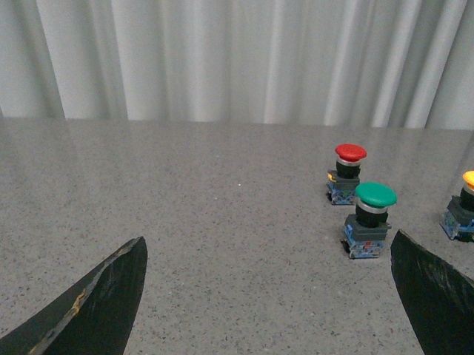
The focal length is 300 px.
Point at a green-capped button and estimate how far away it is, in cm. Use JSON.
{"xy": [374, 194], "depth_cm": 27.8}
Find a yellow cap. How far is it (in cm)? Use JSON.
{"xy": [468, 177], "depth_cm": 31.0}
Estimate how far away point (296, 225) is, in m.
0.353
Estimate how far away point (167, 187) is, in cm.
42.7
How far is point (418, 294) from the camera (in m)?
0.085
